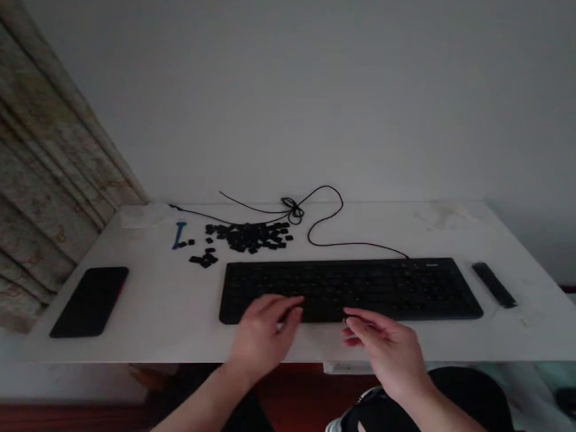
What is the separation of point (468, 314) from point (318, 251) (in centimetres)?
28.2

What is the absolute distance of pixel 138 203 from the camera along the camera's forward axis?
64.2 cm

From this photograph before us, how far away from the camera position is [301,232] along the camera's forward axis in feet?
1.926

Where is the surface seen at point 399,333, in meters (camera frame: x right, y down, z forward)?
(0.135, 0.190, 0.320)

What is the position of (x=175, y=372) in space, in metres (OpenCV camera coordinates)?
(-0.415, 0.762, 0.933)

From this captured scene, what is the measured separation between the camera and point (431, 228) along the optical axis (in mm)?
594

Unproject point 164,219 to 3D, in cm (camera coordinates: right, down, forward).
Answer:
(-28.2, 1.3, 62.7)

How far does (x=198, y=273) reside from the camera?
0.495 meters

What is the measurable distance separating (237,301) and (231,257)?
12.9 centimetres

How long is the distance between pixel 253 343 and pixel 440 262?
0.376 m

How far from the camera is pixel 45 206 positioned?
427 millimetres

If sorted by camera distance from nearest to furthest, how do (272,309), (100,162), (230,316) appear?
(272,309)
(230,316)
(100,162)

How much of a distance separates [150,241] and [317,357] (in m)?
0.438

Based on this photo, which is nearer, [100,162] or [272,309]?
[272,309]

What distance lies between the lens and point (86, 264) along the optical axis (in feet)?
1.713

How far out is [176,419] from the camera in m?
0.264

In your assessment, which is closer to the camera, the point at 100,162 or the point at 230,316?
the point at 230,316

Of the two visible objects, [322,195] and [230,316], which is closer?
[230,316]

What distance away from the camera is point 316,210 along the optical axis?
2.033ft

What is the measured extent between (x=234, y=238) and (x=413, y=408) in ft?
1.464

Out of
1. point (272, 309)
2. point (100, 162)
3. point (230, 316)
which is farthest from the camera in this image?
point (100, 162)

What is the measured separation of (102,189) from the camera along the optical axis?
23.63 inches

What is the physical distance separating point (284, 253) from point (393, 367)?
31.4cm
